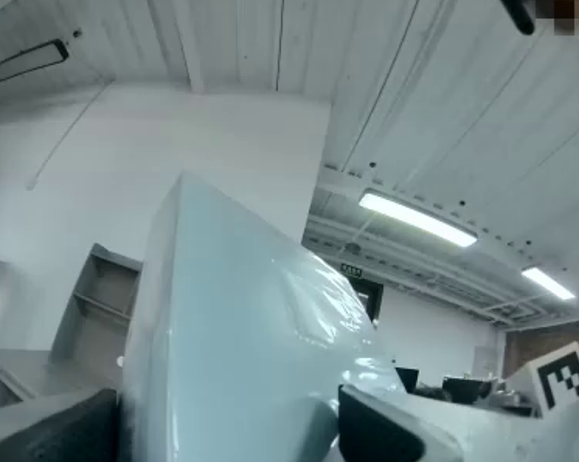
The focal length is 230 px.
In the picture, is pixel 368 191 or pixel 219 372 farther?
pixel 368 191

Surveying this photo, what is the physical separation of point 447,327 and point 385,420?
5180 mm

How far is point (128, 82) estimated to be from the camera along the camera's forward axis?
1707 millimetres

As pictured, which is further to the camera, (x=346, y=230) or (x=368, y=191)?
(x=346, y=230)

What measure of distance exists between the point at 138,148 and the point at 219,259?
5.486 feet

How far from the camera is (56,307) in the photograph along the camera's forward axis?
811 millimetres

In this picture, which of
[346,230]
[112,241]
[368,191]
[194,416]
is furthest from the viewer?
[346,230]

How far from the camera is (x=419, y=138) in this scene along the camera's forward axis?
1.92m

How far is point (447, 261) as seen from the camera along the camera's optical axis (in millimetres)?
3123

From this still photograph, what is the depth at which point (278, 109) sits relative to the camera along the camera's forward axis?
1688 millimetres

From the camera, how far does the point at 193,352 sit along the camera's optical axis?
0.219 feet

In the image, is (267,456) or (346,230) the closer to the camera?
(267,456)

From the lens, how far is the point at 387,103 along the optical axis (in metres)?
1.74

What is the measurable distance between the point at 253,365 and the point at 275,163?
1.42m

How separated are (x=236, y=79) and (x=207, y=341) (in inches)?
83.91

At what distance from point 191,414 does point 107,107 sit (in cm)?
233.9

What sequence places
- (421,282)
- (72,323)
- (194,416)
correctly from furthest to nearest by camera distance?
(421,282) → (72,323) → (194,416)

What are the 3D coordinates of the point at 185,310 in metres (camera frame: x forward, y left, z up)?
(0.077, 0.038, -0.029)

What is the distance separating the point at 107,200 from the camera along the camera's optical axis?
1.15 meters

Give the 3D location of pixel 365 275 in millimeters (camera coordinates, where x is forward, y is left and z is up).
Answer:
(3850, -1262, -693)

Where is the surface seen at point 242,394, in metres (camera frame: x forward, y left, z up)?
(0.069, 0.015, -0.058)

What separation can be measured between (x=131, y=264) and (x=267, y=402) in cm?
110.9

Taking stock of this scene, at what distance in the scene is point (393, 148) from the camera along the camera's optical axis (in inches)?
81.39
